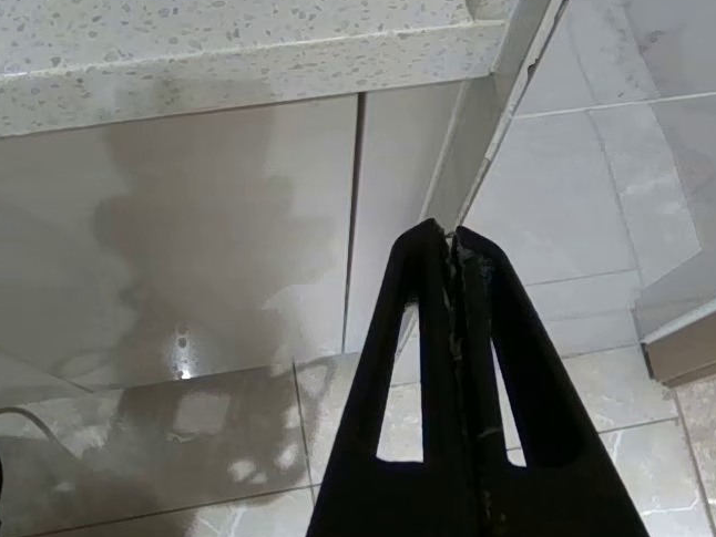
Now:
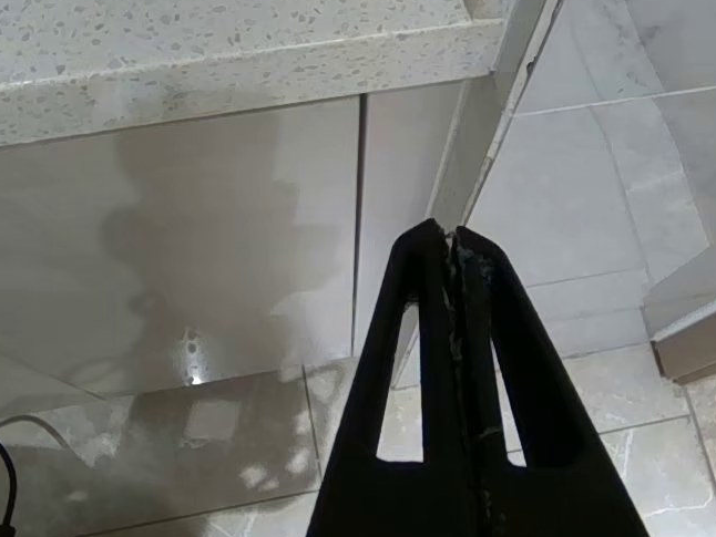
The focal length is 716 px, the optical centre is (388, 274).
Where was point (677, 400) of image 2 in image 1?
[666, 402]
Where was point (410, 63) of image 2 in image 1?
[410, 63]
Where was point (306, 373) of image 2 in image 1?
[296, 369]
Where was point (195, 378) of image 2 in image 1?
[185, 372]
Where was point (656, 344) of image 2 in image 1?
[646, 347]
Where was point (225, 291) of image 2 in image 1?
[217, 287]
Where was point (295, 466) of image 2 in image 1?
[283, 461]
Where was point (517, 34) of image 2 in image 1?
[518, 36]
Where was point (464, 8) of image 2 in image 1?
[466, 8]
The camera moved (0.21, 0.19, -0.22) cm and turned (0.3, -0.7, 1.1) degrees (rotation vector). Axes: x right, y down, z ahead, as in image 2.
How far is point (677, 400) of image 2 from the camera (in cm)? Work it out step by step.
Match in image 1: (666, 402)
Lens distortion: small
Without the rotation = (666, 402) rotated by (-0.3, 0.7, -1.1) degrees = (679, 401)
Disparity in x = 679 - 677 = 2 px, too small to triangulate
Depth ≈ 109.2 cm
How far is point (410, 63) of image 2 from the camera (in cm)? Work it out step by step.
Match in image 1: (410, 63)
Lens distortion: small
Without the rotation = (410, 63) rotated by (-0.3, 0.7, -1.1) degrees = (415, 67)
Disparity in x = 415 - 410 = 5 px, too small to triangulate
Depth ≈ 30.1 cm
